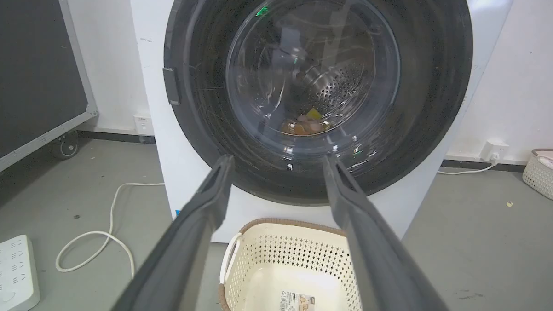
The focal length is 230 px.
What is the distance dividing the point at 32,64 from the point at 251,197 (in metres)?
0.917

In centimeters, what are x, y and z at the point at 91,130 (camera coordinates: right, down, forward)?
(-93.5, -12.6, 112.0)

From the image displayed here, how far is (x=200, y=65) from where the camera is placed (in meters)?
0.379

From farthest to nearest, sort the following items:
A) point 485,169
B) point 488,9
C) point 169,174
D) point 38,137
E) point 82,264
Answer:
point 485,169
point 38,137
point 82,264
point 169,174
point 488,9

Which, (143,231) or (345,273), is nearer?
(345,273)

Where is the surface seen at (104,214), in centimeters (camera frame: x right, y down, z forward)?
(-56.9, 19.6, 74.2)

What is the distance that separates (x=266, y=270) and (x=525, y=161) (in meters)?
1.399

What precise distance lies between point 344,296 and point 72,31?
4.378 feet

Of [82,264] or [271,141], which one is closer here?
[271,141]

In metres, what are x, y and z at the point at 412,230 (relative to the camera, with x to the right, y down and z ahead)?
(0.462, 0.256, 0.752)

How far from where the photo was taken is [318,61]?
410 mm

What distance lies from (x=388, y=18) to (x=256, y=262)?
603 millimetres

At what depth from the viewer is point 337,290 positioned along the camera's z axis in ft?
1.864

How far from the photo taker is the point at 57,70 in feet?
2.736

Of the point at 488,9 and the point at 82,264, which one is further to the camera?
the point at 82,264

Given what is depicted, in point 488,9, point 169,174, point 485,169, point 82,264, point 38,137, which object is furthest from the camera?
point 485,169

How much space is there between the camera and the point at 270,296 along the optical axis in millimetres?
551

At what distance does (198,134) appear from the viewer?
1.406 feet

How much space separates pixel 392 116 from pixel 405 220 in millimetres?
306

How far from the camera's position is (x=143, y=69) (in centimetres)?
40.0

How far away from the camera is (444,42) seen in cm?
31.9

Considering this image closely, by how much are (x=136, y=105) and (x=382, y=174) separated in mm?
1083

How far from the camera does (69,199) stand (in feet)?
2.587
